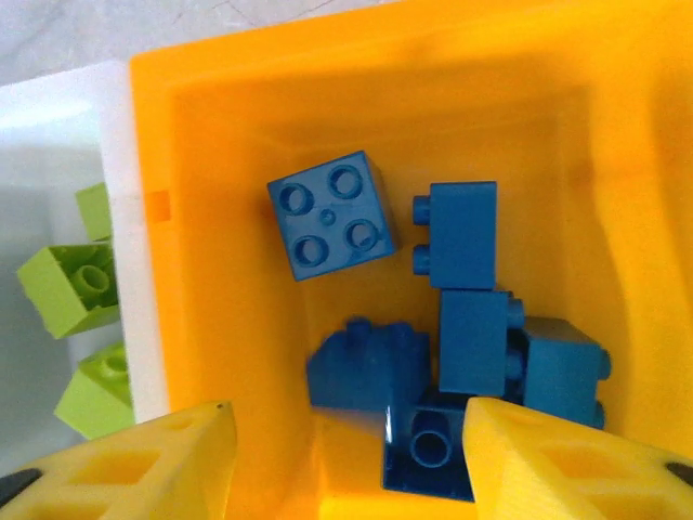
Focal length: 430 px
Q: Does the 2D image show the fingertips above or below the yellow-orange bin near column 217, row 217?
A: below
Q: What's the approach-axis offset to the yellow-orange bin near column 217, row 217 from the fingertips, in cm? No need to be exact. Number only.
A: 3
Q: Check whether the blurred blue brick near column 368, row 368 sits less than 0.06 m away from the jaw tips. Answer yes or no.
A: yes
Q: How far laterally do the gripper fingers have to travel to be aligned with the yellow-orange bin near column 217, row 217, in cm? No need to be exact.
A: left by 3
